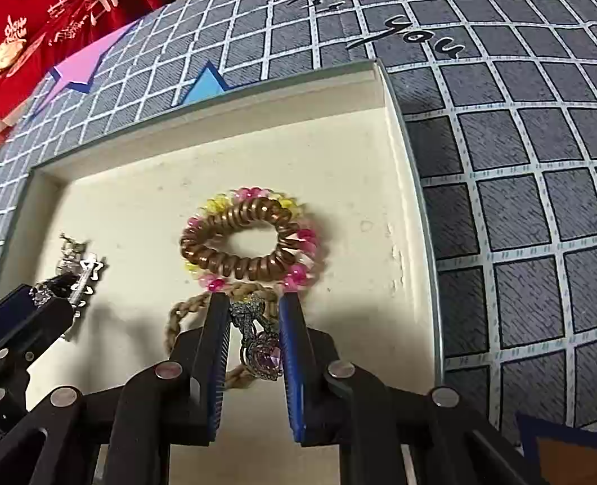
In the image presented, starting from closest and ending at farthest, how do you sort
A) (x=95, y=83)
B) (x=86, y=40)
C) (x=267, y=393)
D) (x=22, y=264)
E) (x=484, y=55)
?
1. (x=267, y=393)
2. (x=484, y=55)
3. (x=22, y=264)
4. (x=95, y=83)
5. (x=86, y=40)

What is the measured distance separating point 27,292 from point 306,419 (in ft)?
0.598

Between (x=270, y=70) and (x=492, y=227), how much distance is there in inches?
7.21

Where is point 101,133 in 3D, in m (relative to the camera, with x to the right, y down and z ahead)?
(-0.181, -0.101, 0.272)

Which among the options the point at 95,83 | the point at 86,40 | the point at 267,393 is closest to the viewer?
the point at 267,393

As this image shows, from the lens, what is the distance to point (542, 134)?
15.1cm

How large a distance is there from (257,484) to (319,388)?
0.306 ft

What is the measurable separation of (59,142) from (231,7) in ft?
0.768

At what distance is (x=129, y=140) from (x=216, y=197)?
8.8 centimetres

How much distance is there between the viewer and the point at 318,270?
159 millimetres

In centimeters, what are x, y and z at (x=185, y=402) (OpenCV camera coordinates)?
(-2.4, 3.6, 6.9)

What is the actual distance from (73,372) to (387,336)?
18.7 centimetres

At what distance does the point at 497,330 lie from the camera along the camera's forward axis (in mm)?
128

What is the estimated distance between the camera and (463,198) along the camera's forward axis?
0.154 meters

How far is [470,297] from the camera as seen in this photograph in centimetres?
13.7

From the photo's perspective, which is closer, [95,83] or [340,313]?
[340,313]

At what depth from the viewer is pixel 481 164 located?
0.157m

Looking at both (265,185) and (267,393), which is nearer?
(267,393)

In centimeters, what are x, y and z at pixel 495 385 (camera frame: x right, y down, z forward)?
(8.4, 6.0, 11.9)

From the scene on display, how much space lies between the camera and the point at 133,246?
0.197m

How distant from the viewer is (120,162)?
22.9 centimetres

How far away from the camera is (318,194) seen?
0.576ft
